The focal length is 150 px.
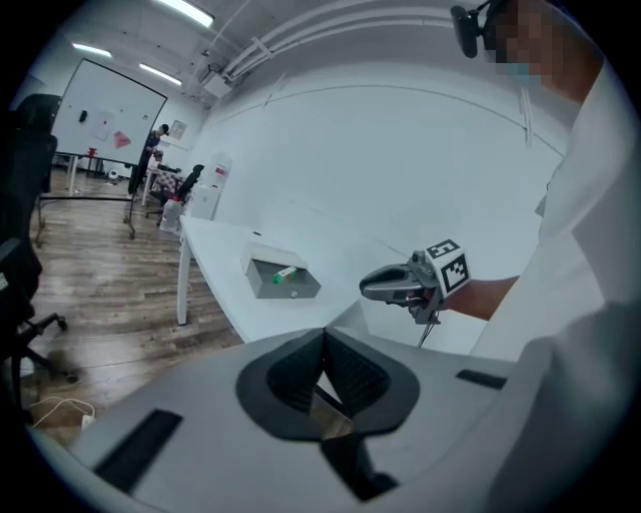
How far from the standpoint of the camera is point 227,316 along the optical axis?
30.6 cm

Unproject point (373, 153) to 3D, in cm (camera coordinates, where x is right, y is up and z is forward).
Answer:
(29.9, 57.7, 74.8)

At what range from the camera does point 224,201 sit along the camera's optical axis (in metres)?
1.53

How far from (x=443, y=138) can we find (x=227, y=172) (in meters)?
2.13

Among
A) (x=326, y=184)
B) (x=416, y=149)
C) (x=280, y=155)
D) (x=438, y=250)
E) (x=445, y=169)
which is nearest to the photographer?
(x=438, y=250)

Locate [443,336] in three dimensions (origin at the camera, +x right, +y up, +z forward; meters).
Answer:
(0.574, -0.388, 0.539)

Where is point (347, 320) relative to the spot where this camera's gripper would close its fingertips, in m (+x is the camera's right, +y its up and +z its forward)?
(0.135, -0.312, 0.671)

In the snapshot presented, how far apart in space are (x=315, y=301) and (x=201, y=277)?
1.50 m

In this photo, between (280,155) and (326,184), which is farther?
(280,155)

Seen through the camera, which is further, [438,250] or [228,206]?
[228,206]

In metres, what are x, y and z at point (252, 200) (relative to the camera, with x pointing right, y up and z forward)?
(-0.612, 0.477, 1.246)

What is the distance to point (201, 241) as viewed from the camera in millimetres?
521

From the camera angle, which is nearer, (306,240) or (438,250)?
(438,250)

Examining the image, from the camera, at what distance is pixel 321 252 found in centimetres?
88.2

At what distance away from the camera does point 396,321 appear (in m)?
0.66

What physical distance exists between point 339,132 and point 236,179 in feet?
3.94

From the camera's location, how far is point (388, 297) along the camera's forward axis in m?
0.24

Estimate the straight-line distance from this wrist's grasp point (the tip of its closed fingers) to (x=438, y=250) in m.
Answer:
0.24

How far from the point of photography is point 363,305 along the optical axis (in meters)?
0.74

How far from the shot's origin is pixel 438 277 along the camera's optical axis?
199 millimetres

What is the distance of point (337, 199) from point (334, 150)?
1.187 feet

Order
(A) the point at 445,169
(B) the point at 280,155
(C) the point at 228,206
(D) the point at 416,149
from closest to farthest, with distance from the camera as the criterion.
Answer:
(A) the point at 445,169 < (D) the point at 416,149 < (B) the point at 280,155 < (C) the point at 228,206

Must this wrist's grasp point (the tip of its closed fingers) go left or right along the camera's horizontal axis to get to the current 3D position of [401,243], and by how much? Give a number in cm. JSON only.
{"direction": "right", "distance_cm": 37.6}

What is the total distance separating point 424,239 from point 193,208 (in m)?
2.21

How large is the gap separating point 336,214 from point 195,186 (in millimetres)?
1854

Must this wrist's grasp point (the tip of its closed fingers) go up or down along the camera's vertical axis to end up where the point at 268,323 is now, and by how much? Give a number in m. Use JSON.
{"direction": "down", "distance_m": 0.116}

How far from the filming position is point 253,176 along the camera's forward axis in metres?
1.27
